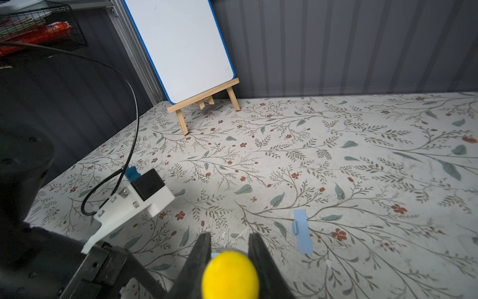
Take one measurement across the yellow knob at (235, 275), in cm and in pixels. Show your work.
Physical size ≈ 1.9 cm
Edge pixels: (203, 275), (257, 275)
Size in the image = 257 − 203 = 54 px
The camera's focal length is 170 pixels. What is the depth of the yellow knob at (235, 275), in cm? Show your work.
Depth = focal length × physical size ÷ size in the image = 170 × 1.9 ÷ 54 = 6.0 cm
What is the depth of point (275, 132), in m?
0.439
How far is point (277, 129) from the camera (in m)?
0.445
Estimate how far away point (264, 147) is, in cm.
40.1
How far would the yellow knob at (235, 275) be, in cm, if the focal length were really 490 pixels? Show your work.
Depth = focal length × physical size ÷ size in the image = 490 × 1.9 ÷ 54 = 17.2 cm
